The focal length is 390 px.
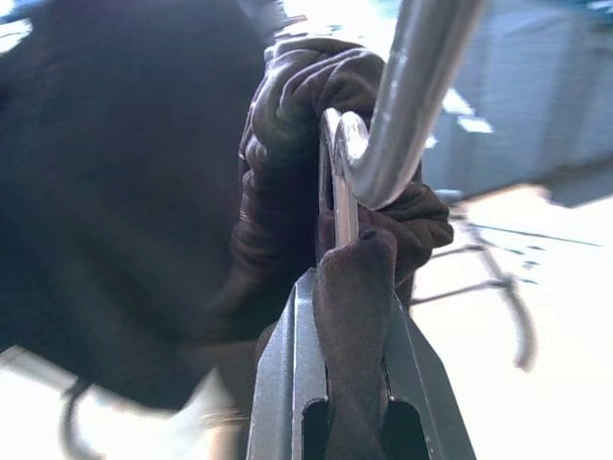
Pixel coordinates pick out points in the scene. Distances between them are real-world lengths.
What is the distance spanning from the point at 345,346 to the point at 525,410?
0.870m

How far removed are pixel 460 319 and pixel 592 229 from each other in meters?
0.461

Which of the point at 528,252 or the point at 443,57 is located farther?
the point at 528,252

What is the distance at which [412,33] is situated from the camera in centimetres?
7.1

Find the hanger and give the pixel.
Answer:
(383,125)

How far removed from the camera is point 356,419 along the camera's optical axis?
0.212 ft

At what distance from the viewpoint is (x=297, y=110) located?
11.6 cm

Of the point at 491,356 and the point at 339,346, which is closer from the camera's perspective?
the point at 339,346

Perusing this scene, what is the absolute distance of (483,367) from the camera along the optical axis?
32.08 inches

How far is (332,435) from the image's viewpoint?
0.063 meters

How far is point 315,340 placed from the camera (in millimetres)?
74

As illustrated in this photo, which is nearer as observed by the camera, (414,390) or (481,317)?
(414,390)

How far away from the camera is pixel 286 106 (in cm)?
11.6

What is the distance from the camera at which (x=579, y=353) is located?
0.810 meters

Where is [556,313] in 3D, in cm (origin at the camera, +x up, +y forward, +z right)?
(-20.5, 87.5, 56.8)

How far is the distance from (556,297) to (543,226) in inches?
9.37

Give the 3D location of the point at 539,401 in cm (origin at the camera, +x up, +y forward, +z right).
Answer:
(-34.9, 75.9, 46.0)

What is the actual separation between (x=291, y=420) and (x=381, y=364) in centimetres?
1.9
